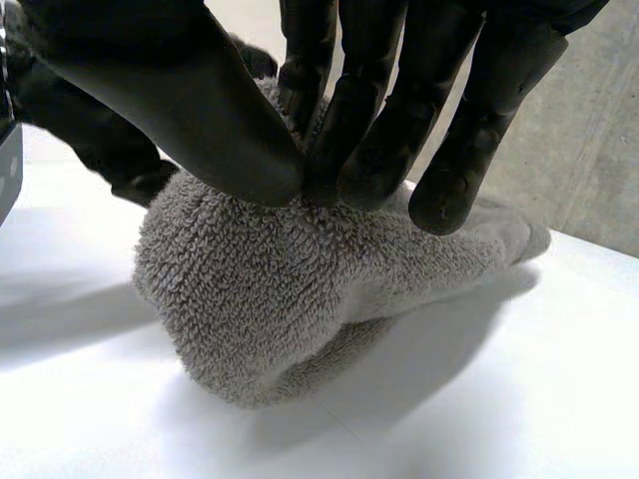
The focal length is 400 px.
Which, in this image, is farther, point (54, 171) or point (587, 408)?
point (54, 171)

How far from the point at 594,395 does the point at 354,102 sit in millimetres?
352

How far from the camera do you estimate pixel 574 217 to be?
0.588 m

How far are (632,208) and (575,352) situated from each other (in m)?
0.291

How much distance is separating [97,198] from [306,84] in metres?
0.513

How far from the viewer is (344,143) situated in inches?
5.21

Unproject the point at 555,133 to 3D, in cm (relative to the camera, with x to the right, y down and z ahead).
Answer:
(35.9, -15.5, 58.5)

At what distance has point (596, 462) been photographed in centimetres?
28.2

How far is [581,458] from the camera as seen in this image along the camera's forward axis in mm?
284

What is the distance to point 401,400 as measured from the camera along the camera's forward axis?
0.312m

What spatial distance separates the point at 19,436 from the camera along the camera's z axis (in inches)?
10.45

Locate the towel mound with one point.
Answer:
(271, 289)

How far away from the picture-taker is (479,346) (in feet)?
1.223

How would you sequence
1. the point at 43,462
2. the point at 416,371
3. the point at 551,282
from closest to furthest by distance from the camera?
the point at 43,462, the point at 416,371, the point at 551,282

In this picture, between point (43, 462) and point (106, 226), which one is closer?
point (43, 462)

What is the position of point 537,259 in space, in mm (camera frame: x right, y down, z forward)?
(292, 31, 515)

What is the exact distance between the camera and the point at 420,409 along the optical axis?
30.7 cm

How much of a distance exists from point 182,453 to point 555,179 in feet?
2.007
